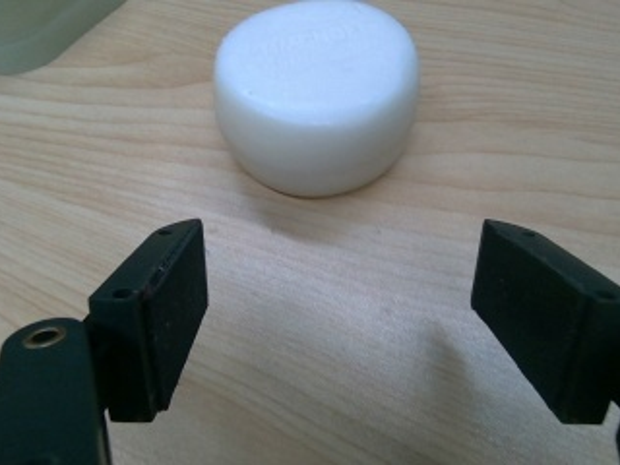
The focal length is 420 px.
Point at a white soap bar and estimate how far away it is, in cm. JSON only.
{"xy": [316, 62], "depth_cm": 12.2}
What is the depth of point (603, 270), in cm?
12.5
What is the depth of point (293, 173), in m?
0.128
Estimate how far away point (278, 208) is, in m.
0.142
